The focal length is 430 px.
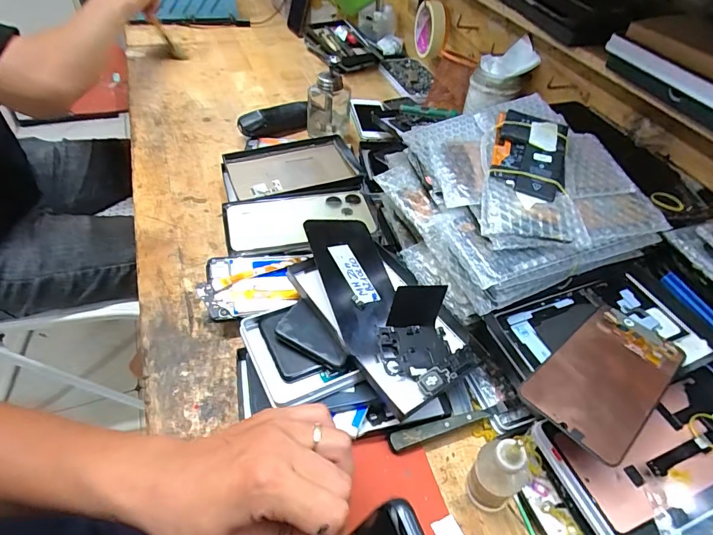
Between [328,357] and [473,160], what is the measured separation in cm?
22.4

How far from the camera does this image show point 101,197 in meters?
0.933

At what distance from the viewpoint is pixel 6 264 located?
662 mm

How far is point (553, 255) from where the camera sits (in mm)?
353

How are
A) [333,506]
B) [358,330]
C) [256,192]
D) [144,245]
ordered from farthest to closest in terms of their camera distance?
[256,192] > [144,245] > [358,330] > [333,506]

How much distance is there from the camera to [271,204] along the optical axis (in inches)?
20.09

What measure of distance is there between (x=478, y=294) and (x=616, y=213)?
0.479 ft

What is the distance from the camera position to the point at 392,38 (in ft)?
2.943

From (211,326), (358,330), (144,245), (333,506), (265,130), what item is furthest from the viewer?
(265,130)

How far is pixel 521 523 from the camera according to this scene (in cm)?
33.3

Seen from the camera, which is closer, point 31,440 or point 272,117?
point 31,440

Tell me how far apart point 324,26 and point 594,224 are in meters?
0.740

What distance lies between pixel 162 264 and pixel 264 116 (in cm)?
30.1

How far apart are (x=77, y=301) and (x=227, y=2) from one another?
71.6 centimetres

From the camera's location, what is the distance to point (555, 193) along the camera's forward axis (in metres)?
0.361

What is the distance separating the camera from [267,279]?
1.462ft

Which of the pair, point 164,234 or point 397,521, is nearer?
point 397,521

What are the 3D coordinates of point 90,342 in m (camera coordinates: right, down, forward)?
(-0.740, 0.210, 1.191)

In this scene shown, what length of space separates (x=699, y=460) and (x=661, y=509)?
6.1cm

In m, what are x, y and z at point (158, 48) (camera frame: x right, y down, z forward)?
(-0.395, -0.437, 0.855)

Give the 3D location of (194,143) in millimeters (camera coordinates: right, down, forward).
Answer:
(-247, -189, 654)

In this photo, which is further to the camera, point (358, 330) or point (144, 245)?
point (144, 245)

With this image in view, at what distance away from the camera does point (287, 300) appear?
437 mm
